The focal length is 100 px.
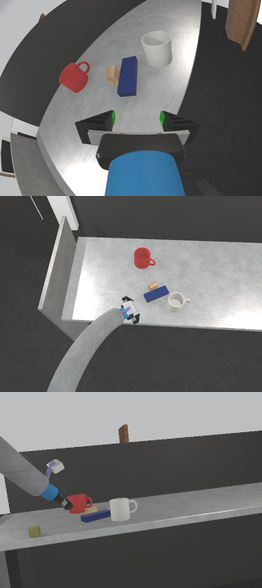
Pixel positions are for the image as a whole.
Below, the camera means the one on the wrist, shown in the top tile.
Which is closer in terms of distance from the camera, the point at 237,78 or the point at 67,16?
the point at 67,16

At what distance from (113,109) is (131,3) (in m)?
1.102

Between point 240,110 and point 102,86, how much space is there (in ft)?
4.202

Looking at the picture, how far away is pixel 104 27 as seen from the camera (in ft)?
2.172

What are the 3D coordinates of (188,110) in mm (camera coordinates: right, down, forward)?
(540, 121, 855)

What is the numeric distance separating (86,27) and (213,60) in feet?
4.654

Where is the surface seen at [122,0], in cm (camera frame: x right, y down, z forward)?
(-7.7, -89.4, 64.0)

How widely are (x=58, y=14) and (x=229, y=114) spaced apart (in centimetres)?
157.5

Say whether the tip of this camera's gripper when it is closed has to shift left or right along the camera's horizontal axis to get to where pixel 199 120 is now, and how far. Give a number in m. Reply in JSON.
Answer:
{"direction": "right", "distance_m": 0.614}

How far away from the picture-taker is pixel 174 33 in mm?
326

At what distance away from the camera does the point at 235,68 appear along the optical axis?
786 mm

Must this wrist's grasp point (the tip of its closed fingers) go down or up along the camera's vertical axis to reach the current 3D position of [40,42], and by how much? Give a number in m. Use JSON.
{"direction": "up", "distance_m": 0.330}

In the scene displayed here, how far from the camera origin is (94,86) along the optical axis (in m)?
0.332

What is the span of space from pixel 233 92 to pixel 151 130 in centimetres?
119.5

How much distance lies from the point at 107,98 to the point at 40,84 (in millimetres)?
502

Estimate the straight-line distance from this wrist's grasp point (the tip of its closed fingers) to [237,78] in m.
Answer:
1.435

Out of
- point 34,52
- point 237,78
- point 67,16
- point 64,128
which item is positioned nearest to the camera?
point 64,128

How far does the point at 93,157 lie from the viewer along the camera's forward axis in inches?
8.94

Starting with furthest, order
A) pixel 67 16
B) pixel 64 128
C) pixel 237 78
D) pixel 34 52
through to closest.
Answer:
1. pixel 237 78
2. pixel 67 16
3. pixel 34 52
4. pixel 64 128

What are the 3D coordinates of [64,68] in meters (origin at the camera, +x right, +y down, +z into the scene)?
(-0.258, -0.114, 0.332)

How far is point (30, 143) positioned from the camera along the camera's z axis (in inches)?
12.42

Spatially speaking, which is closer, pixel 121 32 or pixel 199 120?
pixel 121 32

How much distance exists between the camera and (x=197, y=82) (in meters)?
0.928

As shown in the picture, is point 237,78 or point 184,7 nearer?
point 184,7

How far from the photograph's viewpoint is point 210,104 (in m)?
0.789

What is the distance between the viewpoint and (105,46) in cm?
43.1

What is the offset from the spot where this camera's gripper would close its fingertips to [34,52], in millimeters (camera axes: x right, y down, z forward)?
(-535, -275, 208)
